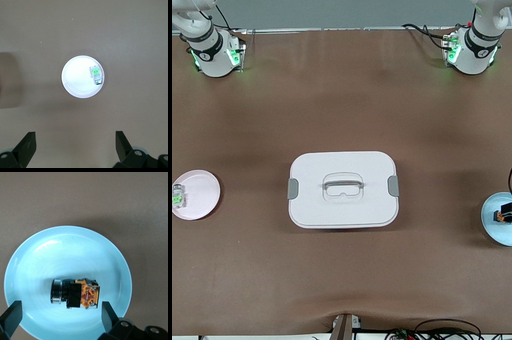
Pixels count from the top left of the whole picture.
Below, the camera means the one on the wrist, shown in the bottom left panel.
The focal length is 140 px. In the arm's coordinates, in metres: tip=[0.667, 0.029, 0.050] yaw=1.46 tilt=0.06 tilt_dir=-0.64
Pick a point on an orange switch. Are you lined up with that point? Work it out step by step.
Orange switch: pixel (76, 293)
Going straight down, the gripper lands at: (63, 300)
Offset right in the picture ≈ 0.018 m
Offset up in the picture ≈ 0.010 m
Picture right, in the arm's axes = (cos(yaw), sin(yaw)) = (cos(1.46), sin(1.46)) = (0.111, 0.994)
Picture up, in the arm's axes = (-sin(yaw), cos(yaw)) = (-0.994, 0.111)
Move = offset right · picture right + offset up · picture up = 0.018 · (0.111, 0.994) + 0.010 · (-0.994, 0.111) = (-0.008, 0.019) m
Goal = tip + move = (0.667, 0.029) + (-0.008, 0.019) = (0.659, 0.048) m
Length of the move = √((-0.008)² + 0.019²) = 0.021 m
Lined up (within 0.02 m)? 0.021 ≥ 0.02, so no
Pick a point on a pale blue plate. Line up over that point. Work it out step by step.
Pale blue plate: pixel (62, 245)
Going straight down, the gripper lands at: (63, 300)
Offset right in the picture ≈ -0.001 m
Offset up in the picture ≈ 0.074 m
Picture right, in the arm's axes = (cos(yaw), sin(yaw)) = (cos(1.46), sin(1.46)) = (0.111, 0.994)
Picture up, in the arm's axes = (-sin(yaw), cos(yaw)) = (-0.994, 0.111)
Move = offset right · picture right + offset up · picture up = -0.001 · (0.111, 0.994) + 0.074 · (-0.994, 0.111) = (-0.074, 0.007) m
Goal = tip + move = (0.667, 0.029) + (-0.074, 0.007) = (0.593, 0.036) m
Length of the move = √((-0.074)² + 0.007²) = 0.074 m
Lined up to begin with (within 0.02 m)? 0.074 ≥ 0.02, so no
